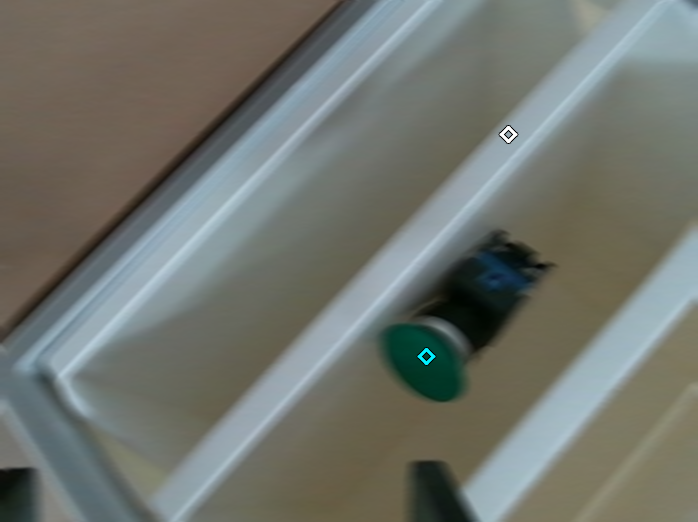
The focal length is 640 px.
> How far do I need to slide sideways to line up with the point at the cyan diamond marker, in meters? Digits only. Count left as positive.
-0.072
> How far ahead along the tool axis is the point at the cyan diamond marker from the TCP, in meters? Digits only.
0.082
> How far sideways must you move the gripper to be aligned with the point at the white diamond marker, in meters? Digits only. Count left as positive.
-0.094
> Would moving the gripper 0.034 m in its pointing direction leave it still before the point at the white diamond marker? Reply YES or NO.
YES
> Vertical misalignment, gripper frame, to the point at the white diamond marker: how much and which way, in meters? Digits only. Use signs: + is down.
-0.093
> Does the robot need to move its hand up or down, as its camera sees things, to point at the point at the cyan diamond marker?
up
